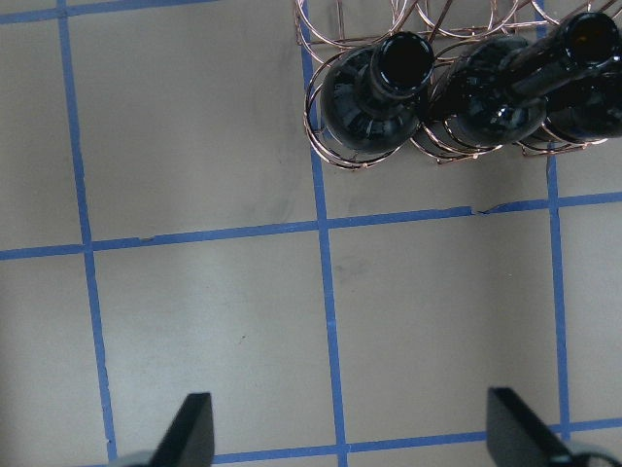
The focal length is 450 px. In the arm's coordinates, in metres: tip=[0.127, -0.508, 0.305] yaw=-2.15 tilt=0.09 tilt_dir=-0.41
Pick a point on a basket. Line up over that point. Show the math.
Basket: pixel (341, 160)
Spot straight below the gripper: (330, 287)
Gap right in the picture ≈ 0.013 m
Gap up in the picture ≈ 0.129 m
Picture right, in the arm's axes = (cos(yaw), sin(yaw)) = (cos(-2.15), sin(-2.15)) = (-0.547, -0.837)
Picture up, in the arm's axes = (-sin(yaw), cos(yaw)) = (0.837, -0.547)
Move = gap right × picture right + gap up × picture up = 0.013 × (-0.547, -0.837) + 0.129 × (0.837, -0.547) = (0.101, -0.081) m
Goal = tip + move = (0.127, -0.508) + (0.101, -0.081) = (0.228, -0.589) m
Length of the move = √(0.101² + (-0.081)²) = 0.129 m
Lined up already (within 0.02 m)? 0.129 ≥ 0.02, so no
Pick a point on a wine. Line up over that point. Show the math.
Wine: pixel (363, 102)
Spot straight below the gripper: (330, 287)
Gap right in the picture ≈ 0.018 m
Gap up in the picture ≈ 0.134 m
Picture right, in the arm's axes = (cos(yaw), sin(yaw)) = (cos(-2.15), sin(-2.15)) = (-0.547, -0.837)
Picture up, in the arm's axes = (-sin(yaw), cos(yaw)) = (0.837, -0.547)
Move = gap right × picture right + gap up × picture up = 0.018 × (-0.547, -0.837) + 0.134 × (0.837, -0.547) = (0.102, -0.088) m
Goal = tip + move = (0.127, -0.508) + (0.102, -0.088) = (0.229, -0.596) m
Length of the move = √(0.102² + (-0.088)²) = 0.135 m
Lined up already (within 0.02 m)? 0.135 ≥ 0.02, so no
